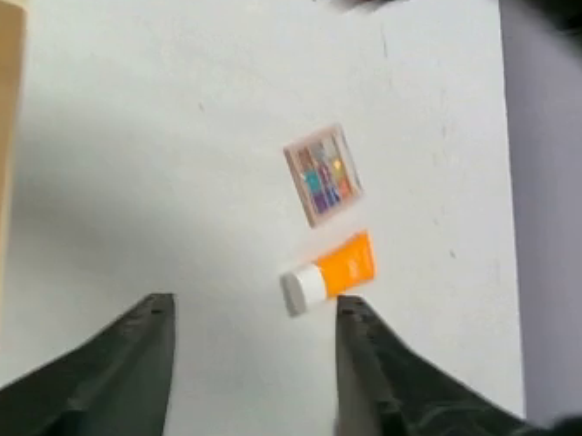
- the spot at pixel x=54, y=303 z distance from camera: 39.7cm
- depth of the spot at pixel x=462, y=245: 76.6cm
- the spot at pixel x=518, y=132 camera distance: 93.4cm
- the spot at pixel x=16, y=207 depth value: 38.7cm
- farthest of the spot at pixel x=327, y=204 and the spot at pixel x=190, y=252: the spot at pixel x=327, y=204
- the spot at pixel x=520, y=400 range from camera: 82.4cm
